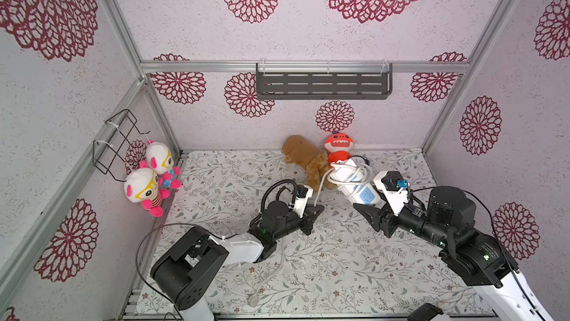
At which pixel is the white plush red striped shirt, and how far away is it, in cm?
(142, 186), 86.0 cm
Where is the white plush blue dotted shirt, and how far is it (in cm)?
(160, 160), 96.0 cm
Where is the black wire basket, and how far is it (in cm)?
(122, 126), 82.0 cm
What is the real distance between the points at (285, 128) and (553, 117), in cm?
87.7
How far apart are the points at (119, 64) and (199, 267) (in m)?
0.782
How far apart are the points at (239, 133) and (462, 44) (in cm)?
92.4
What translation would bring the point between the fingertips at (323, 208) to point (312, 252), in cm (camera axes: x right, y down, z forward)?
-2.9, 16.5, 7.4
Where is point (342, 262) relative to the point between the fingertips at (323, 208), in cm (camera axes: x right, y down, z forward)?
7.5, 19.1, 5.5
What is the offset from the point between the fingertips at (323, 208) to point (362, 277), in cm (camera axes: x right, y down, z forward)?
13.5, 23.2, 2.5
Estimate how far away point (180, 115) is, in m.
1.127
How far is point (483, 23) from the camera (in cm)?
85.5
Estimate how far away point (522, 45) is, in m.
0.766
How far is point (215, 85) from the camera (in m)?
1.020
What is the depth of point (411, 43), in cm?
90.3
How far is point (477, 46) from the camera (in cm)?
89.4
